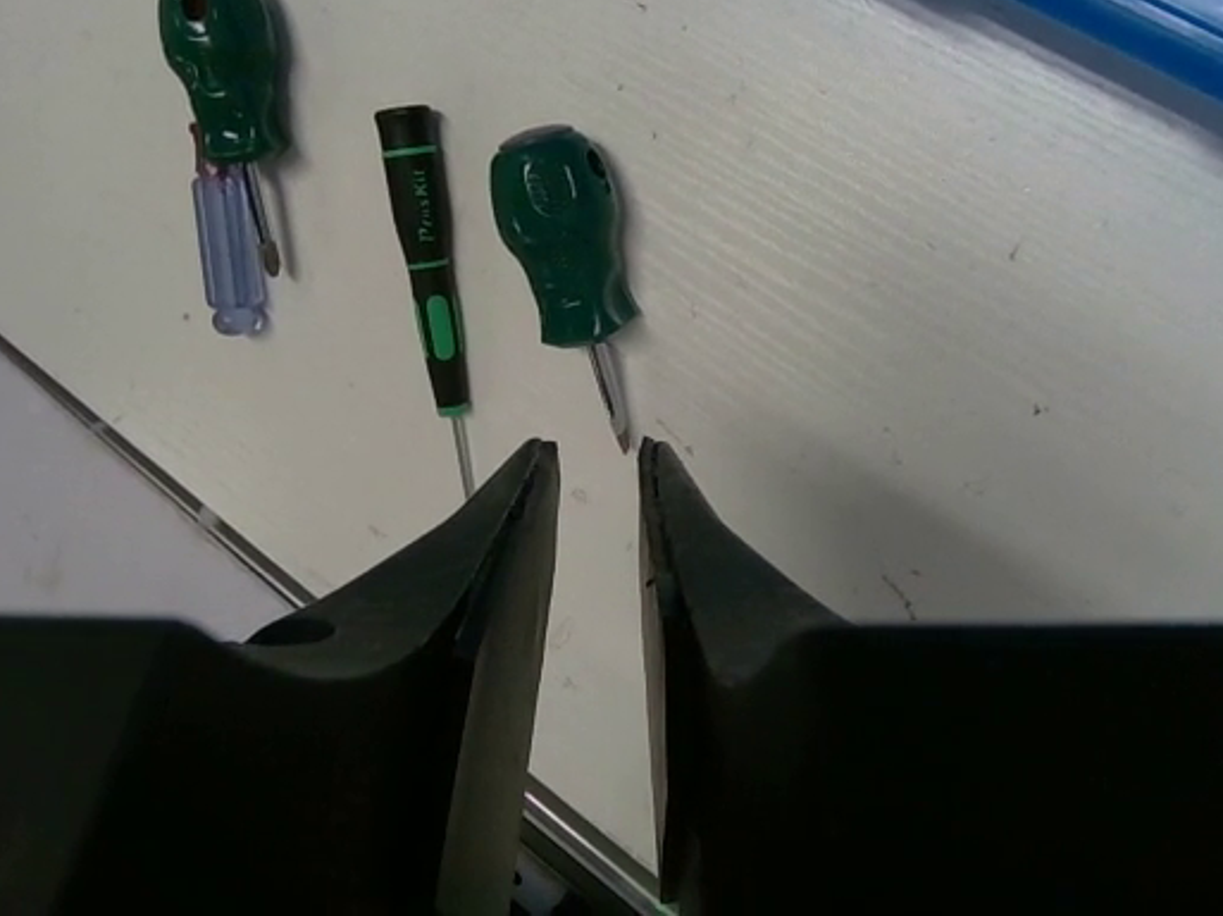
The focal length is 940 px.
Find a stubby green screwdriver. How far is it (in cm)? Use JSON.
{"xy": [554, 199], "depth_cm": 24.9}
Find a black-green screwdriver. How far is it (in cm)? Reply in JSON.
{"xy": [411, 130], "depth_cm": 28.0}
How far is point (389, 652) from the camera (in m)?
0.067
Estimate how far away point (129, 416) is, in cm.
37.5
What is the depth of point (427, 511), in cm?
32.5
